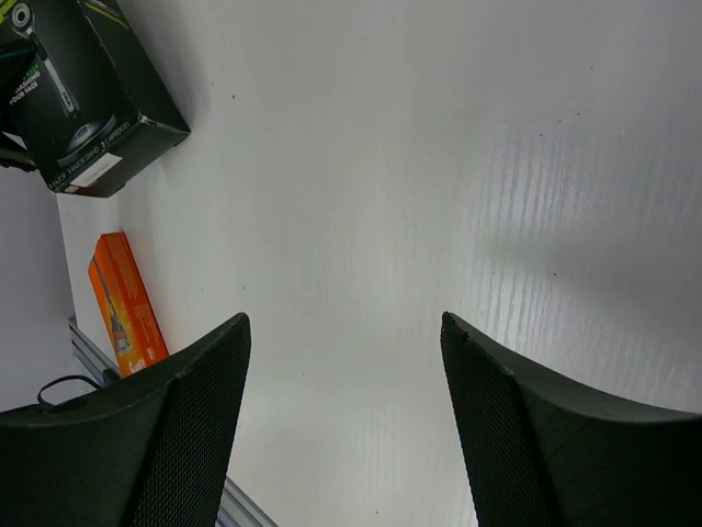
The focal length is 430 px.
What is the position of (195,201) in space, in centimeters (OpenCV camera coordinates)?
(-12.8, -5.3, 35.7)

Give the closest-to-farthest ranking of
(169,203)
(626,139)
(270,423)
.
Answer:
(626,139)
(270,423)
(169,203)

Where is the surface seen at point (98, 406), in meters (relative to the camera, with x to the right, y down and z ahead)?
(-0.043, 0.024, 0.073)

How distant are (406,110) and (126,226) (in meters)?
0.40

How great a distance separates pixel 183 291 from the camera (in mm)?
407

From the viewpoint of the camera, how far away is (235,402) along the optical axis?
0.13 metres

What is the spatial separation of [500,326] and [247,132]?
0.21 m

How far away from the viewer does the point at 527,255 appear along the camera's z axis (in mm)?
172

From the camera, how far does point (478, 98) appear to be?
17.4 centimetres

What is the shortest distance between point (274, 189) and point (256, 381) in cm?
15.8

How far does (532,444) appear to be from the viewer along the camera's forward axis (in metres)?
0.07

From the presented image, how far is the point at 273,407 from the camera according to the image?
1.088 ft

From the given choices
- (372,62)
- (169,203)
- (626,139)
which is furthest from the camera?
(169,203)

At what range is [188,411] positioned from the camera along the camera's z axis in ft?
0.30

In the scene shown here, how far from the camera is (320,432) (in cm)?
29.4

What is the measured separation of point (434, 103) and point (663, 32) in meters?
0.08

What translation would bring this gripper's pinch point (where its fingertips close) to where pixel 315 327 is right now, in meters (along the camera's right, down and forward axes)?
(-0.020, 0.020, 0.128)

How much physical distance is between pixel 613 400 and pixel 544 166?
4.27 inches

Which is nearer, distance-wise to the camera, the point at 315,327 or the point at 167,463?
the point at 167,463

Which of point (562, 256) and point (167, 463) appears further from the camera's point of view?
point (562, 256)

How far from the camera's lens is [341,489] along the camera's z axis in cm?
28.9

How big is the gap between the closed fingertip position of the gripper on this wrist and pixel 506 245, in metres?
0.08

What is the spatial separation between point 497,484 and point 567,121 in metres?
0.12

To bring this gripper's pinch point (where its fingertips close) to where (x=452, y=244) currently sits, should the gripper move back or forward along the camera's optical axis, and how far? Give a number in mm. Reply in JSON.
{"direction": "forward", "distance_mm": 47}

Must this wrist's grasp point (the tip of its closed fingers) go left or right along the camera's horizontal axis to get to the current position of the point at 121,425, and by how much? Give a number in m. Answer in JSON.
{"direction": "left", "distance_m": 0.033}

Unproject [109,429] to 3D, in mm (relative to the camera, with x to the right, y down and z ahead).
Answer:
(-35, 24, 62)

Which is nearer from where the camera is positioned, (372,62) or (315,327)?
(372,62)
